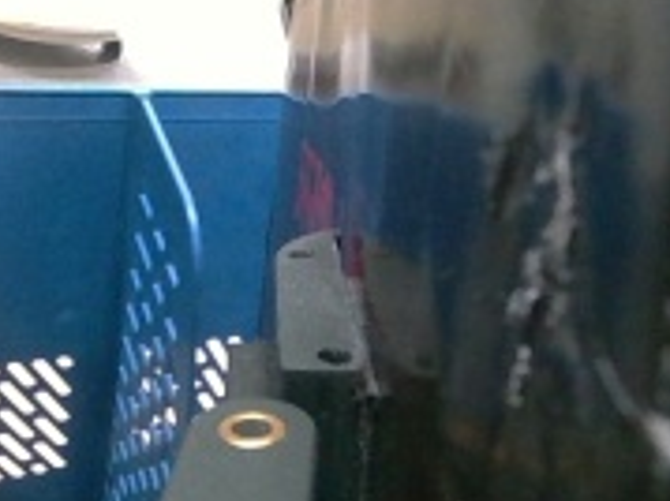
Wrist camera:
viewer distance to the spot at (x=80, y=439) - 39.9 centimetres
depth at the spot at (x=43, y=499) - 41.5 centimetres
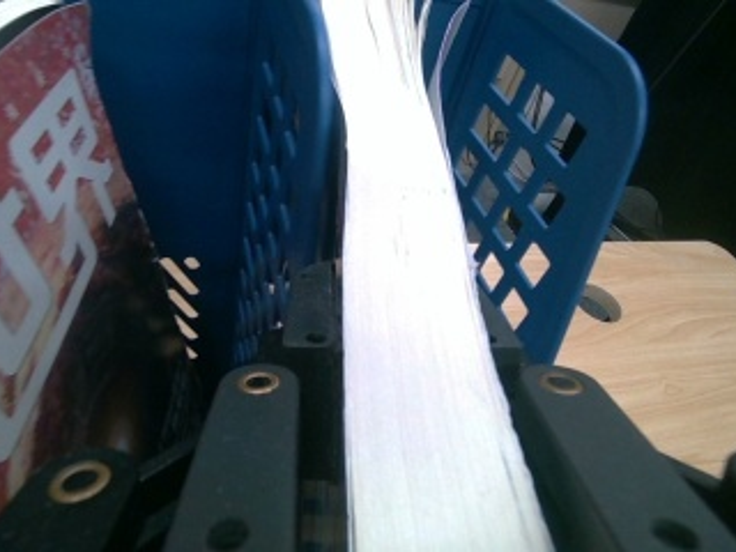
viewer distance to the spot at (x=672, y=141) - 147.5 centimetres
depth at the spot at (x=530, y=47) - 16.3 centimetres
